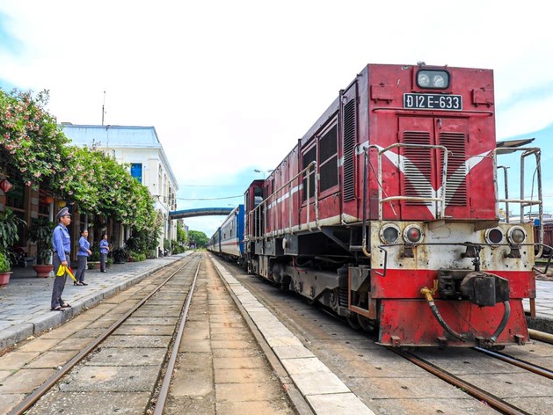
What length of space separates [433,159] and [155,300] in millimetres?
6983

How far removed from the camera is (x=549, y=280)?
1426 cm

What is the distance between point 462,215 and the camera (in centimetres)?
523

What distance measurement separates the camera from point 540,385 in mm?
3860

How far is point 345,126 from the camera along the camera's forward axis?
5.88 meters

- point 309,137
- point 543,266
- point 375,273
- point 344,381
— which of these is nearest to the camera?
point 344,381

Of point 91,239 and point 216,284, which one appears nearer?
point 216,284

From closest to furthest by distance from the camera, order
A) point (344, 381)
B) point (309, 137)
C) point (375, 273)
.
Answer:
point (344, 381)
point (375, 273)
point (309, 137)

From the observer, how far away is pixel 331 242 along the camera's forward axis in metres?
7.57

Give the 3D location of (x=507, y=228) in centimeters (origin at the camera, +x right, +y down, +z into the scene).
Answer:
(273, 24, 495)

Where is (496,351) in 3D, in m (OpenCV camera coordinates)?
(2.64, 1.74, 5.04)

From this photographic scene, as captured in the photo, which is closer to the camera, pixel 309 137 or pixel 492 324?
pixel 492 324

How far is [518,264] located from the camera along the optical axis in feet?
16.1

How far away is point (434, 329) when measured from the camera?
4.67m

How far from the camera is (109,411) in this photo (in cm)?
296

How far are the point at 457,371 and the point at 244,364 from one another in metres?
2.21

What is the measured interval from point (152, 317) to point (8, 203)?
388 inches

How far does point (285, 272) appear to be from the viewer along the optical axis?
32.6ft

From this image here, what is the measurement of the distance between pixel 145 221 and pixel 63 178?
13087 millimetres

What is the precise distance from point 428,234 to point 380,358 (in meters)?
1.55

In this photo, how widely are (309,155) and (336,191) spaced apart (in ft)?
6.90

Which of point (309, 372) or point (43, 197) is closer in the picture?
point (309, 372)

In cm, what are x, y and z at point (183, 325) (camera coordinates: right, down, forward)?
(-148, 187, 614)
